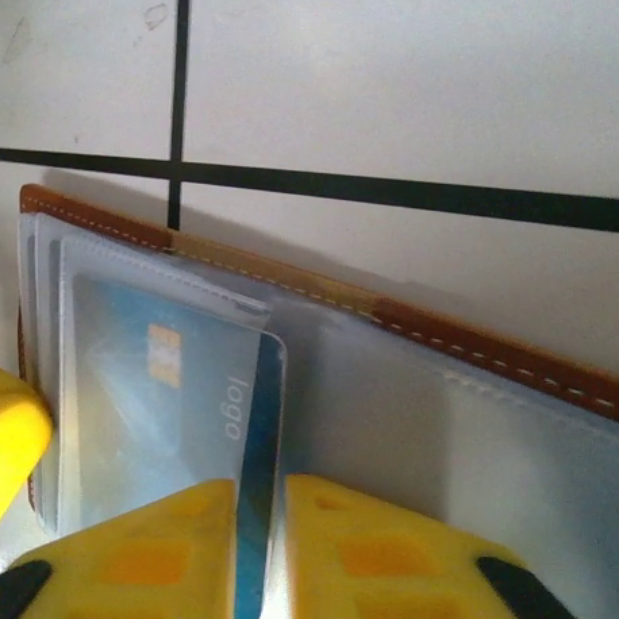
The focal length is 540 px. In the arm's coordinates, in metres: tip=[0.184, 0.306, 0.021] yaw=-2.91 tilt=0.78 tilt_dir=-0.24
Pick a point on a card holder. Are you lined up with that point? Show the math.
Card holder: pixel (539, 452)
Where the gripper would land if lowered vertically: (258, 505)
Offset right in the image ≈ 0.042 m
Offset up in the image ≈ 0.019 m
Image right, in the arm's axes = (cos(yaw), sin(yaw)) = (cos(-2.91), sin(-2.91)) = (-0.973, -0.230)
Image up, in the arm's axes = (-sin(yaw), cos(yaw)) = (0.230, -0.973)
Move = offset right × image right + offset up × image up = 0.042 × (-0.973, -0.230) + 0.019 × (0.230, -0.973) = (-0.036, -0.028) m
Target = tip + move = (0.184, 0.306) + (-0.036, -0.028) = (0.148, 0.278) m
Distance to move = √((-0.036)² + (-0.028)²) = 0.046 m
Lined up (within 0.02 m)? 0.046 ≥ 0.02, so no
